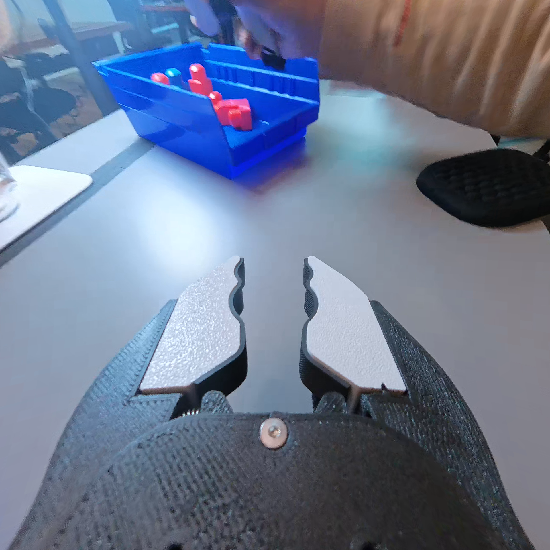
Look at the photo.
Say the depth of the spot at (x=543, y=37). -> I'd estimate 20.8 centimetres.
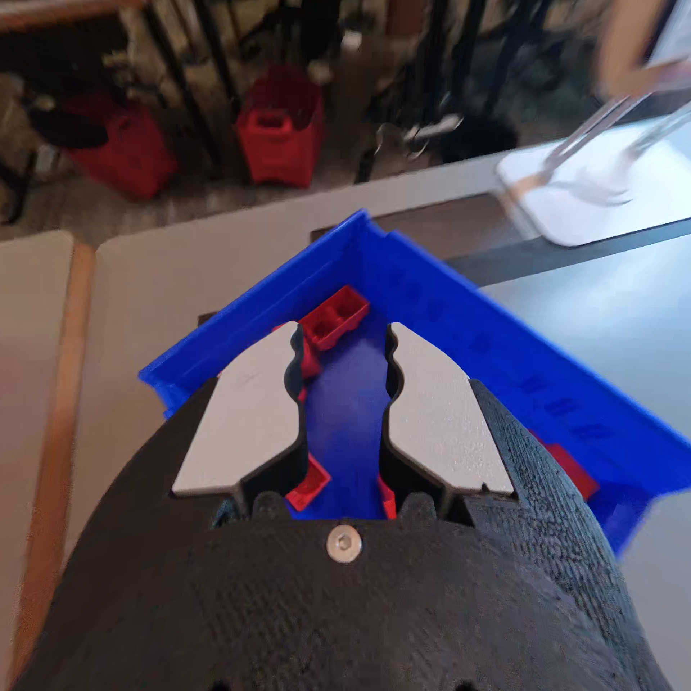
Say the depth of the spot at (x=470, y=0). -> I'd estimate 135.4 centimetres.
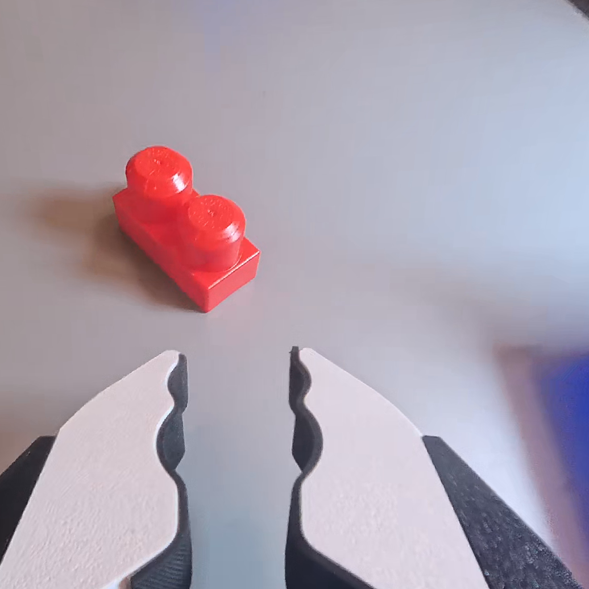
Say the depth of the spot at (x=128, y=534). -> I'd estimate 6.4 centimetres.
